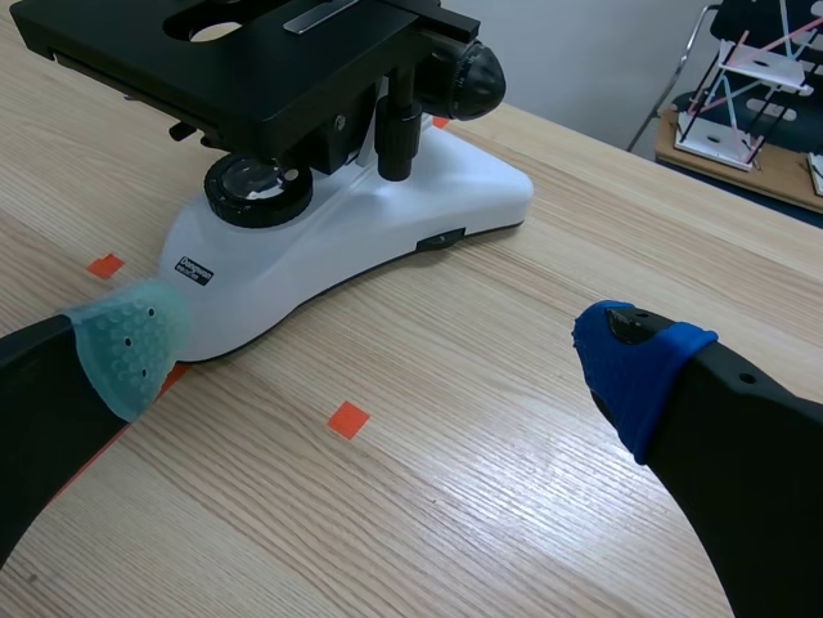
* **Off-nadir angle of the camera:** 36 deg
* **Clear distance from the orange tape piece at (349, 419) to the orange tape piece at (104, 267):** 20cm
